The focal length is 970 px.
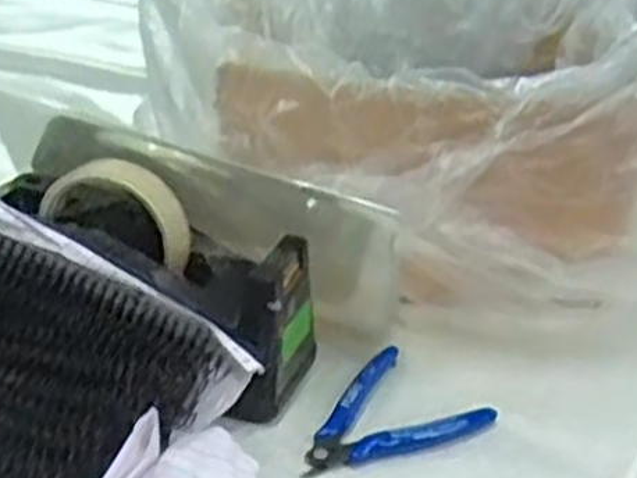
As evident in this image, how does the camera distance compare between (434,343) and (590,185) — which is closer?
(590,185)

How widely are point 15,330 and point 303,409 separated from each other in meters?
0.162

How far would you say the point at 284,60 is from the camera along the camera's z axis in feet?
1.883

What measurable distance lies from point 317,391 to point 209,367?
0.258 ft

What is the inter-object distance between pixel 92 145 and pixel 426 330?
23.5 cm

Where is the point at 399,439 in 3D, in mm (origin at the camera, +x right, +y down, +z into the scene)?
(44, 109, 527)

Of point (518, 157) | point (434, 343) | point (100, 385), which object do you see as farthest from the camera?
point (434, 343)

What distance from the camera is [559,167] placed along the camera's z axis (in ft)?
1.805

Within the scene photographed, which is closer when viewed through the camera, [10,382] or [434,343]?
[10,382]

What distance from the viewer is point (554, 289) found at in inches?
23.59

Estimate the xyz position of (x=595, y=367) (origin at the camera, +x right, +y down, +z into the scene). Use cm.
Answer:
(17.5, 8.2, 60.3)

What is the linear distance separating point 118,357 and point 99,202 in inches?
4.29

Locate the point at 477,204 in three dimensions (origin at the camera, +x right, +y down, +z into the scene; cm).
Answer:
(9.5, -2.0, 57.1)

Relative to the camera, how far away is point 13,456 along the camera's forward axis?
45.1cm

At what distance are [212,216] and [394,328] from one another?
0.444 feet

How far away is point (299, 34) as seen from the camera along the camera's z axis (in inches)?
25.21

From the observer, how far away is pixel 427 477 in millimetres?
514

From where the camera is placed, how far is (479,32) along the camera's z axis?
0.758 m

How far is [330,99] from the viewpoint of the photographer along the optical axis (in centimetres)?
56.4

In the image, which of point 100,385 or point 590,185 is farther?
point 590,185

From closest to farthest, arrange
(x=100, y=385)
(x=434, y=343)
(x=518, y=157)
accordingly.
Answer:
(x=100, y=385) < (x=518, y=157) < (x=434, y=343)

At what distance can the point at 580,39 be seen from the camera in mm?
706

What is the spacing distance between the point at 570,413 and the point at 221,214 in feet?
0.783
